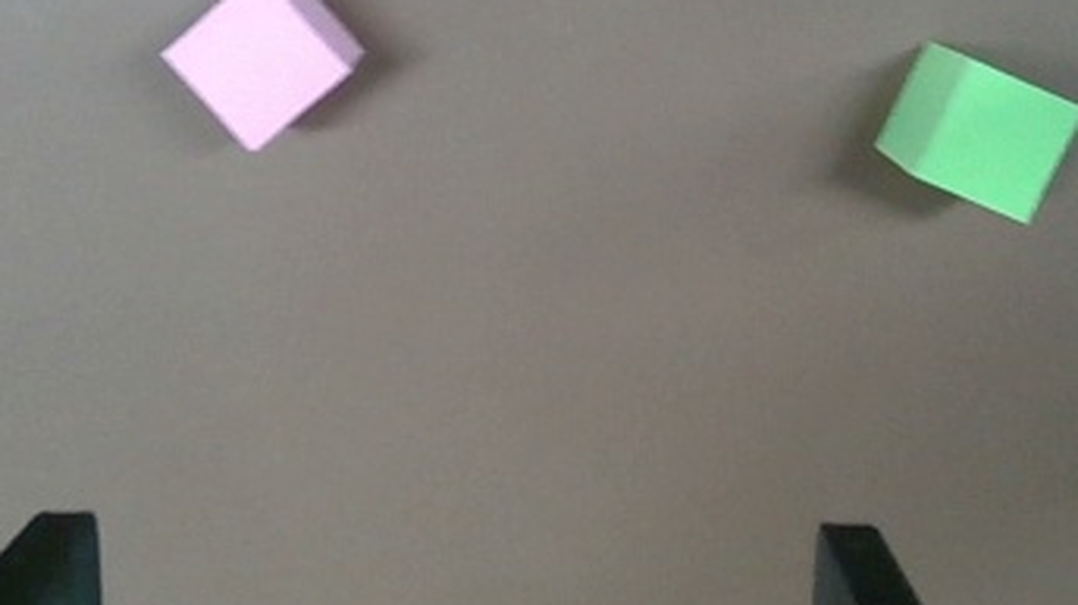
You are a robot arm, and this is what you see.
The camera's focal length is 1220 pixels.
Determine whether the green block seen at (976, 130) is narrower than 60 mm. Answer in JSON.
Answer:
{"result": false}
